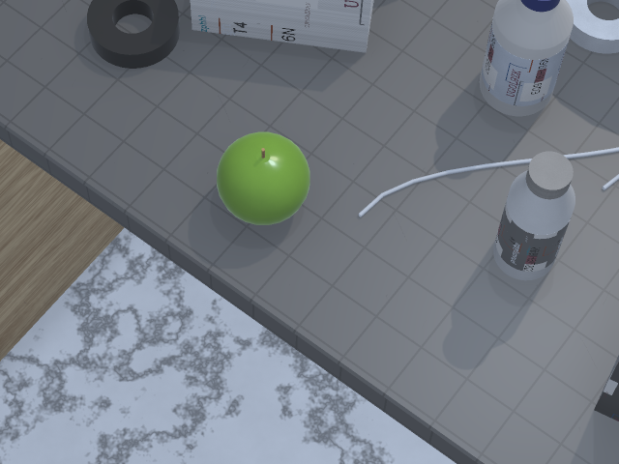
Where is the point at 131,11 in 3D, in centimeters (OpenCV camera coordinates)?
(-14.2, -17.5, 124.3)

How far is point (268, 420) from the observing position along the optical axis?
1.917m

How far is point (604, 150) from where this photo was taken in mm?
1196

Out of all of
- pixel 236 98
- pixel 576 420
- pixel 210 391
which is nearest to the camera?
pixel 576 420

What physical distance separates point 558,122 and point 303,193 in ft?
0.721

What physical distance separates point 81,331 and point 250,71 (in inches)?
32.21

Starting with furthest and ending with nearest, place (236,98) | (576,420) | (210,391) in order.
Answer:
1. (210,391)
2. (236,98)
3. (576,420)

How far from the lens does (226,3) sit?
1.202 m

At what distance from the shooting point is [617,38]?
1.225 m

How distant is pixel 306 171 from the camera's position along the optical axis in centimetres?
113.2

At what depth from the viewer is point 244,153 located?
1.120 m

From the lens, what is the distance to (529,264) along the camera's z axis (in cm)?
112.3

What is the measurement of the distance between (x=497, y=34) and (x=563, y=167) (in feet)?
0.465

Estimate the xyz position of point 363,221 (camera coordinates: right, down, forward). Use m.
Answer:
(0.040, -0.008, 1.166)

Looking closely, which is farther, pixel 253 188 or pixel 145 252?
pixel 145 252

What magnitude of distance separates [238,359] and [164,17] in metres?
0.800

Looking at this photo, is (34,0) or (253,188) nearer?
(253,188)

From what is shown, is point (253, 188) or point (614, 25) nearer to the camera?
point (253, 188)

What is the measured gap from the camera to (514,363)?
3.661 feet

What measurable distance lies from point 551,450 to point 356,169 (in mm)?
259

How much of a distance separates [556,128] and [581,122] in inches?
0.81

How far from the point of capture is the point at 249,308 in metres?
1.147

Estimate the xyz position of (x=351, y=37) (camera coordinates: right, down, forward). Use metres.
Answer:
(0.033, -0.152, 1.218)
